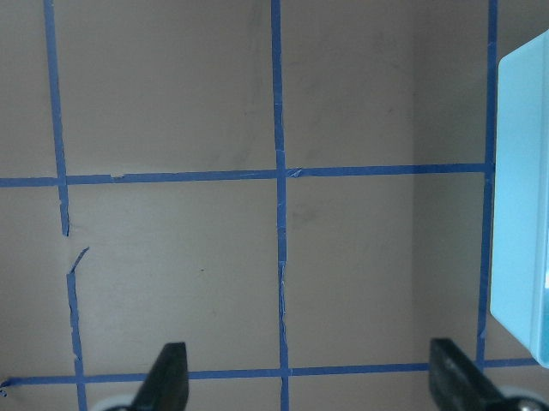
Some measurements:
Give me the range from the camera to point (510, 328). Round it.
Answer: 0.43 m.
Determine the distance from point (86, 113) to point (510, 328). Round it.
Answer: 0.52 m.
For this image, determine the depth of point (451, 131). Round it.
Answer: 0.45 m.
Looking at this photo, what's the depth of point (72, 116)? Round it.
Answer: 0.44 m.
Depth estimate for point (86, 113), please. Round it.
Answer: 0.44 m.
